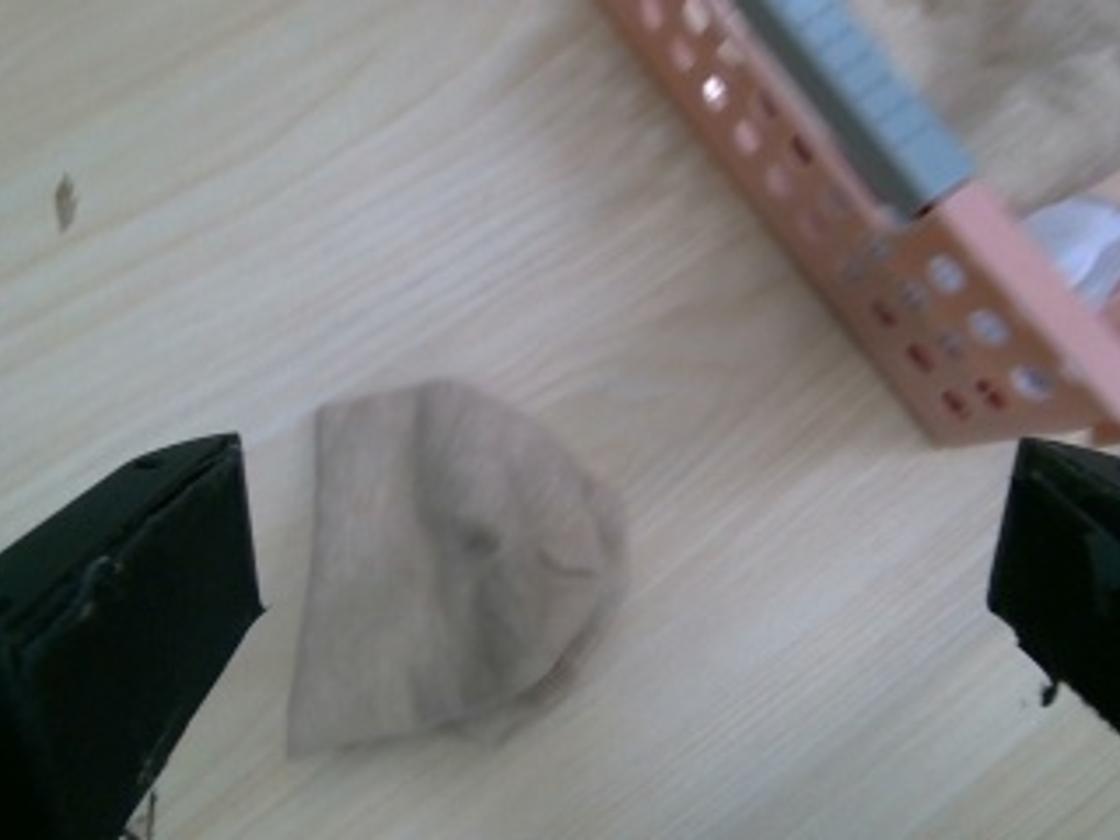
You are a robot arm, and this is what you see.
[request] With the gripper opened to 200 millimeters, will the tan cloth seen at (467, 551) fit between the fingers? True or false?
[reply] True
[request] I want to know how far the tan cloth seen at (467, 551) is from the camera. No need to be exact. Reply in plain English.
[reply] The depth of the tan cloth seen at (467, 551) is 198 millimeters.
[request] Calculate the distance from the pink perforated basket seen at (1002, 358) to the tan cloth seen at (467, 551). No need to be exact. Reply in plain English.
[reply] The real-world distance between the pink perforated basket seen at (1002, 358) and the tan cloth seen at (467, 551) is approximately 135 millimeters.
